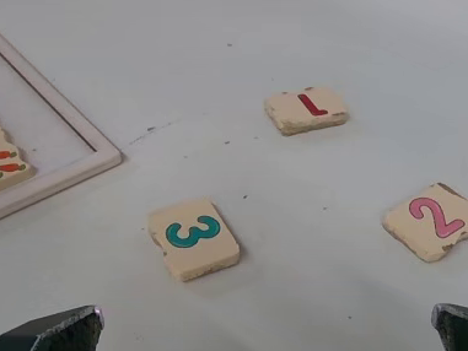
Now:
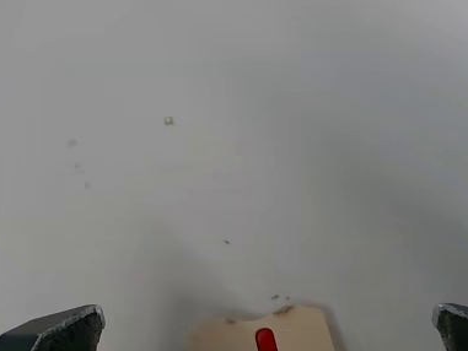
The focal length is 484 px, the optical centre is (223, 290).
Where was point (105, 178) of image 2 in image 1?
[194, 61]
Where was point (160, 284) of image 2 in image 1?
[235, 89]
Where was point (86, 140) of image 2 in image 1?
[179, 50]
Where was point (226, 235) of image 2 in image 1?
[263, 73]
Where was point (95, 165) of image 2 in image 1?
[187, 58]
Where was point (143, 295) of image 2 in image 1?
[227, 92]
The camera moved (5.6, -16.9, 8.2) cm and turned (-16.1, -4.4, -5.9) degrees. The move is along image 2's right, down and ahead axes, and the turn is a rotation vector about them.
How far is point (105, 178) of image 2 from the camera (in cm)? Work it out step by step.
Same point in image 1: (194, 61)
Lens distortion: small
Corrected for the turn = (194, 61) rotated by (16.1, 4.4, 5.9) degrees = (266, -137)
Parallax in y = -137 - 178 = -315 px
Pixels from centre = -137 - 290 = -427 px
Depth = (focal length * move down - pixels from centre * move ahead) / parallax = (484 * (-16.9) - (-427) * 8.2) / (-315) = (-8179.6 - (-3501.4)) / (-315) = -4678.2 / (-315) = 14.9 cm
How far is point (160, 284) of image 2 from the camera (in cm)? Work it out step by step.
Same point in image 1: (235, 89)
Lens distortion: small
Corrected for the turn = (235, 89) rotated by (16.1, 4.4, 5.9) degrees = (311, -94)
Parallax in y = -94 - 284 = -378 px
Pixels from centre = -94 - 290 = -384 px
Depth = (focal length * move down - pixels from centre * move ahead) / parallax = (484 * (-16.9) - (-384) * 8.2) / (-378) = (-8179.6 - (-3148.8)) / (-378) = -5030.8 / (-378) = 13.3 cm
